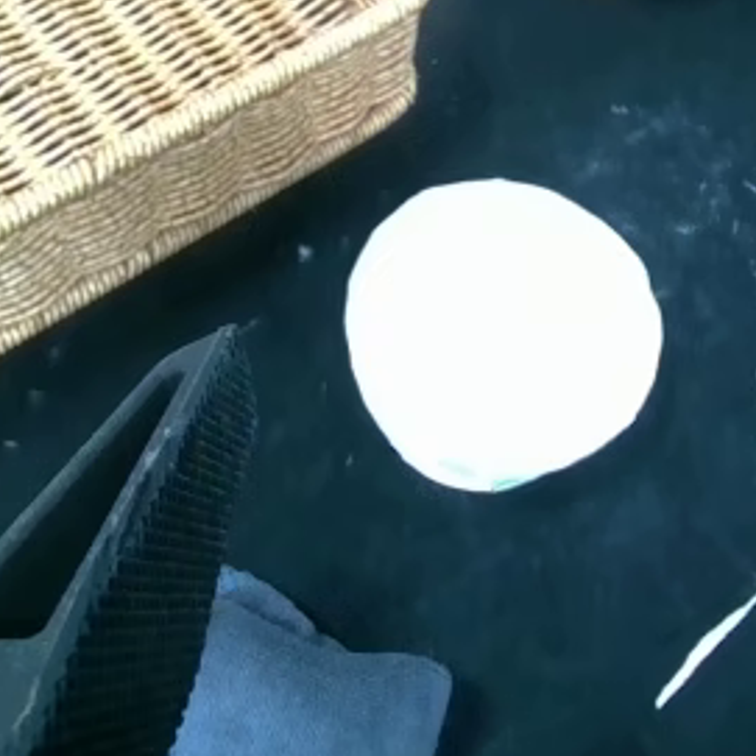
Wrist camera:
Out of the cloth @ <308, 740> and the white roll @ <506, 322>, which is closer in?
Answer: The cloth.
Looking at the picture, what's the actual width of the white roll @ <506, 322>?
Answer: 0.105 meters.
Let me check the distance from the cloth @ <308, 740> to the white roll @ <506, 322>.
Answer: 0.137 meters.
